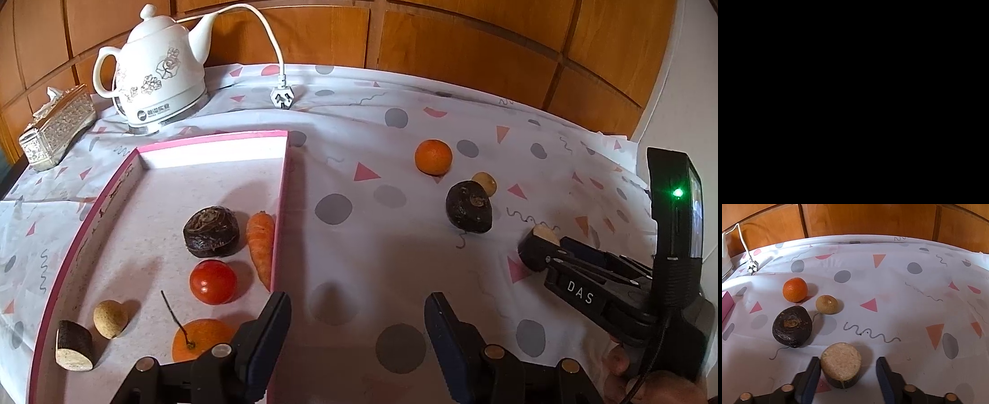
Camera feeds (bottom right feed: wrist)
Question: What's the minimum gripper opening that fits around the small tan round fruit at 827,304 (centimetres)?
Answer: 3.1 centimetres.

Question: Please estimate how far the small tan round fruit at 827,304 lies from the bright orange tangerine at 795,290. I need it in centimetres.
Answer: 5.7 centimetres.

